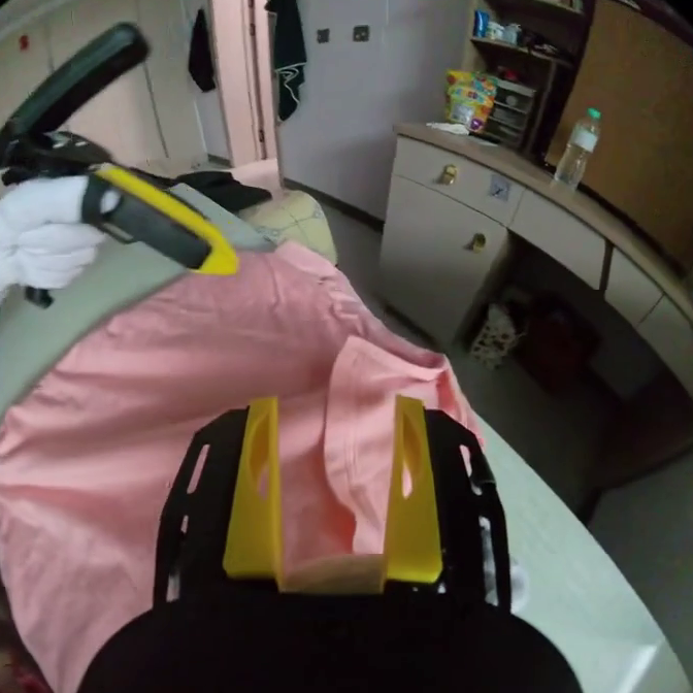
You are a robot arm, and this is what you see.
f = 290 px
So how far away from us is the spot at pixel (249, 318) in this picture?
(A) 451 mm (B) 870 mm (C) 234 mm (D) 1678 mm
(C) 234 mm
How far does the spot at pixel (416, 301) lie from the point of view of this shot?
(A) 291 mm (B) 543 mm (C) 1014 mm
(C) 1014 mm
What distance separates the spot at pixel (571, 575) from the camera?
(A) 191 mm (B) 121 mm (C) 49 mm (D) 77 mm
(B) 121 mm
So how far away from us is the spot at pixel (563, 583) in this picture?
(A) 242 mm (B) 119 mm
(B) 119 mm
